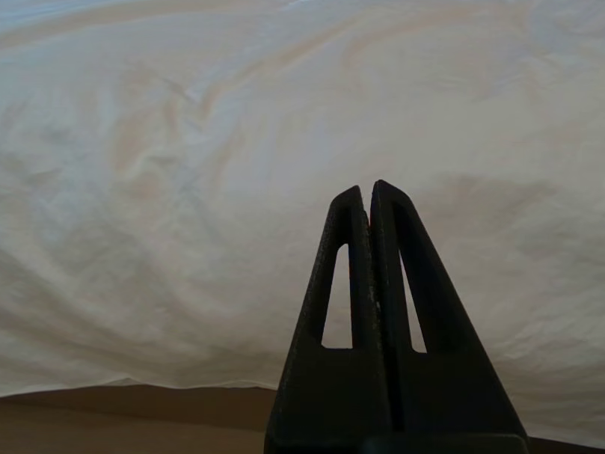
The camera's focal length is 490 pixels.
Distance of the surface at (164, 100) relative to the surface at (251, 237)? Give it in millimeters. 162 millimeters or so.
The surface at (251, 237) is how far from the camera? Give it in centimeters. Approximately 36.6 centimeters.
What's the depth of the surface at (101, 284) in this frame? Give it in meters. About 0.402 meters from the camera.
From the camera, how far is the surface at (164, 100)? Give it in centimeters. Close to 43.6 centimeters.
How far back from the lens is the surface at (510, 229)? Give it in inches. It's roughly 13.4 inches from the lens.
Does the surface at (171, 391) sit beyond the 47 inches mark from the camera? no
